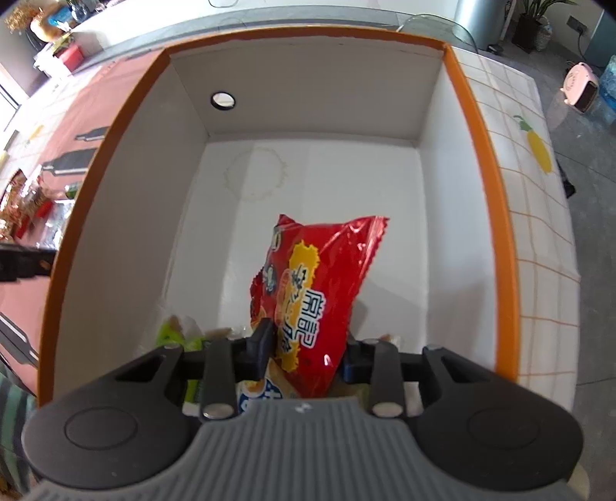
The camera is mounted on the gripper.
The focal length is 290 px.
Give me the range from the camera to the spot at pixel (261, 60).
0.176 m
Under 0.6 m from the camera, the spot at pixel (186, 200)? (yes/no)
yes
